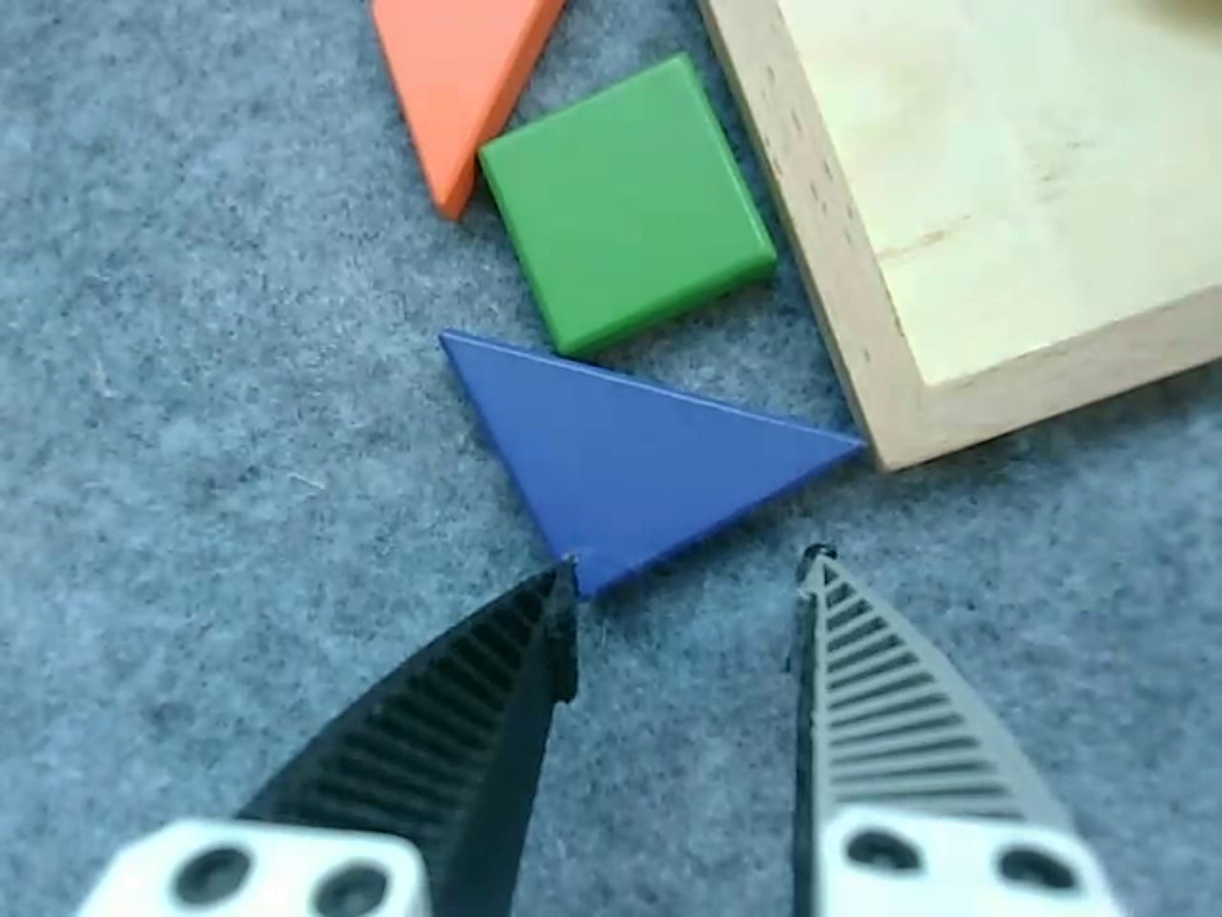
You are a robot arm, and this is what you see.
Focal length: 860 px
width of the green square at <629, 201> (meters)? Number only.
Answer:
0.035
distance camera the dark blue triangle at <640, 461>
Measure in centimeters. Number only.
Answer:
12.3
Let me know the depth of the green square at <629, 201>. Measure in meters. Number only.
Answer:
0.126
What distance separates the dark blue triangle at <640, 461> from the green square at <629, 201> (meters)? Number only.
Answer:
0.038
